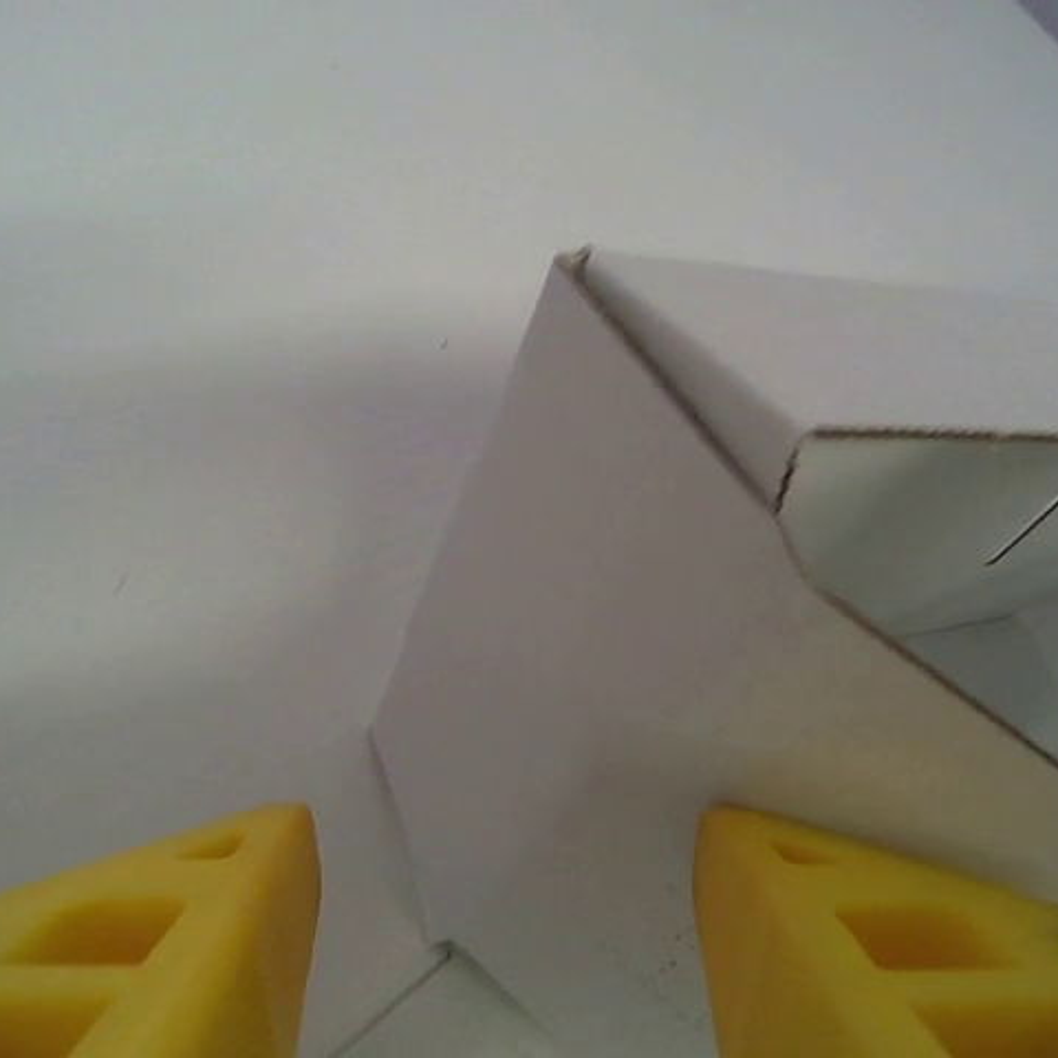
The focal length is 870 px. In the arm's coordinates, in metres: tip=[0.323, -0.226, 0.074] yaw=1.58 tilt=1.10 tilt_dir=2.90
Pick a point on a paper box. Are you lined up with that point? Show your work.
Paper box: pixel (649, 662)
Going straight down, the gripper lands at: (363, 931)
Gap right in the image ≈ 0.003 m
Gap up in the image ≈ 0.014 m
Image right, in the arm's axes = (cos(yaw), sin(yaw)) = (cos(1.58), sin(1.58)) = (-0.009, 1.000)
Image up, in the arm's axes = (-sin(yaw), cos(yaw)) = (-1.000, -0.009)
Move = gap right × image right + gap up × image up = 0.003 × (-0.009, 1.000) + 0.014 × (-1.000, -0.009) = (-0.014, 0.003) m
New position = tip + move = (0.323, -0.226) + (-0.014, 0.003) = (0.309, -0.223) m
Length of the move = √((-0.014)² + 0.003²) = 0.014 m
Lined up (within 0.02 m)? 0.014 < 0.02, so yes
